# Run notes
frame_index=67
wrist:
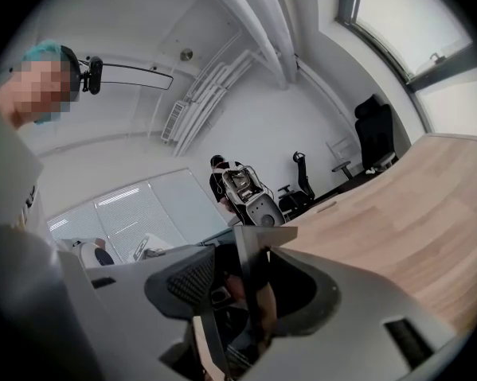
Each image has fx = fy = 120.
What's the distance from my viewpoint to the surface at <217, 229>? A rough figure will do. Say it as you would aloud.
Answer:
Nine feet.
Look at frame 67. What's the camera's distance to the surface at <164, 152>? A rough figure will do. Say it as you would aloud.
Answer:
Eight feet.
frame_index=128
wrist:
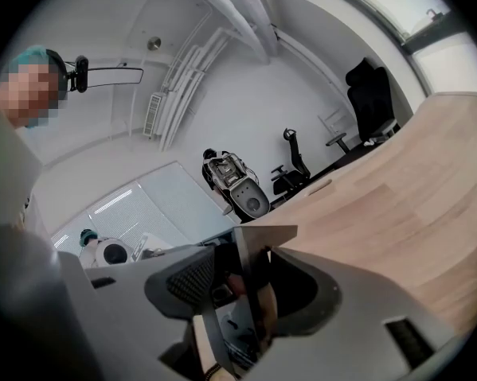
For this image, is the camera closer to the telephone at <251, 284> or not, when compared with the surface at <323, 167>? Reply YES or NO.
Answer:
YES.
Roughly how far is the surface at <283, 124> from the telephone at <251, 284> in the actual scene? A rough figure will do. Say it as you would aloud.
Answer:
Seven feet.
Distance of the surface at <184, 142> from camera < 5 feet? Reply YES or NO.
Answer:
NO.
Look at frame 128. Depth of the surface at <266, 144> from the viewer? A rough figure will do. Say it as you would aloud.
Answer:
Six feet.
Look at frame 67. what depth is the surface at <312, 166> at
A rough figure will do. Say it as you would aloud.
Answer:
Six feet.
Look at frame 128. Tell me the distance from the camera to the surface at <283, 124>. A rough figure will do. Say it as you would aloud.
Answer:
Six feet.
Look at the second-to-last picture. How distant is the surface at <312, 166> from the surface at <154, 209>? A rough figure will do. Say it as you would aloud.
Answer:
Nine feet.
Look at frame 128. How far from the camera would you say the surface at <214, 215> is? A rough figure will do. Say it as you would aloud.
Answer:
Nine feet.
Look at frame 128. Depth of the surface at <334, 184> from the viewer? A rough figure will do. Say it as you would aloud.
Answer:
One foot.
